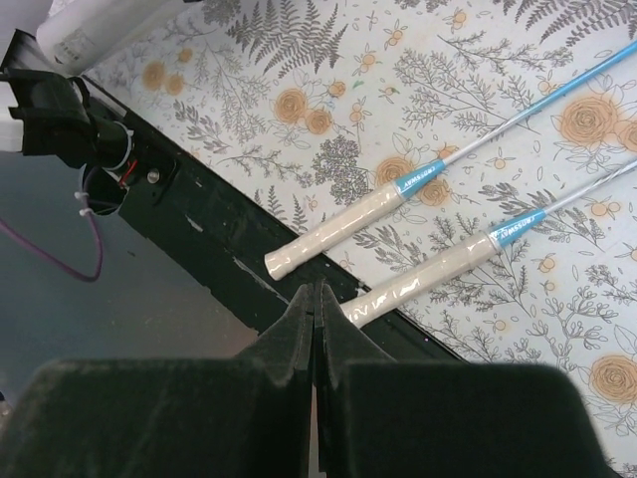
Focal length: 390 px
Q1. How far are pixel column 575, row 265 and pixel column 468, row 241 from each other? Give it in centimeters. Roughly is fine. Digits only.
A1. 9

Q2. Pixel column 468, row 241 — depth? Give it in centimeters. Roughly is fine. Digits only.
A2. 35

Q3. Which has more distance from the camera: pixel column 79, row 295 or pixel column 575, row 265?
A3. pixel column 79, row 295

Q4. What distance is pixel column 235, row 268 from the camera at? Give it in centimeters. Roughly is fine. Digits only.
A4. 46

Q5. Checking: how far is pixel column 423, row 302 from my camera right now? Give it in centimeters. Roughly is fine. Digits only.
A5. 38

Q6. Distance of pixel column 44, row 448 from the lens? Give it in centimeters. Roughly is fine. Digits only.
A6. 3

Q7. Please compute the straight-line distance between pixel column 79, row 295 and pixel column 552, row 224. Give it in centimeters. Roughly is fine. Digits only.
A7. 60

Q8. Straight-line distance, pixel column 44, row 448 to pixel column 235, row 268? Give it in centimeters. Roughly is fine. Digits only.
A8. 44

